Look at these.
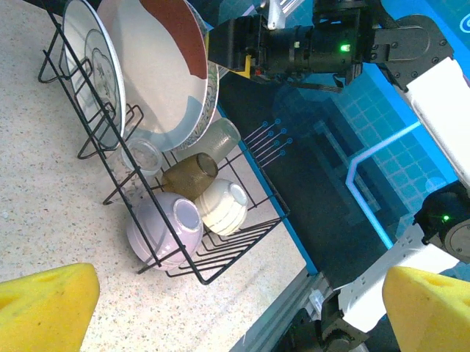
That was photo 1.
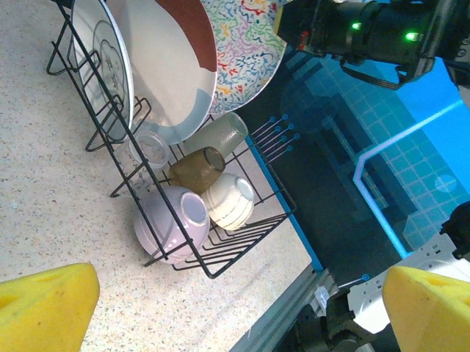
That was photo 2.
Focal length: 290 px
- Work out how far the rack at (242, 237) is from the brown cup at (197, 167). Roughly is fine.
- 8 inches
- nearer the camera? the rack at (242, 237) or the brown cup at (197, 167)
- the brown cup
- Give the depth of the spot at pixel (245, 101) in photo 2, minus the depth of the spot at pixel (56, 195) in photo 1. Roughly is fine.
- 3 inches
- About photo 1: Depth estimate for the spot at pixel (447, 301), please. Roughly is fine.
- 3 inches
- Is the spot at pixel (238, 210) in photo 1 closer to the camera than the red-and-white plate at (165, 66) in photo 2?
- no
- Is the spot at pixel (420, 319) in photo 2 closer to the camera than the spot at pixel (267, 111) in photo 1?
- yes
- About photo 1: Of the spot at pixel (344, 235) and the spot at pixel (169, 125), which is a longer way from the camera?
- the spot at pixel (344, 235)
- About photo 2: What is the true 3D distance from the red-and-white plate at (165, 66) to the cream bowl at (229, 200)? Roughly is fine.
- 10 inches
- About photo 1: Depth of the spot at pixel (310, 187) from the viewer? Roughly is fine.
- 34 inches
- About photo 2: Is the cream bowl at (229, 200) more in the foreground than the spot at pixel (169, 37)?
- no
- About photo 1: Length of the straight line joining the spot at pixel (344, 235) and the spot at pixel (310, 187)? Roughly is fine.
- 7 inches
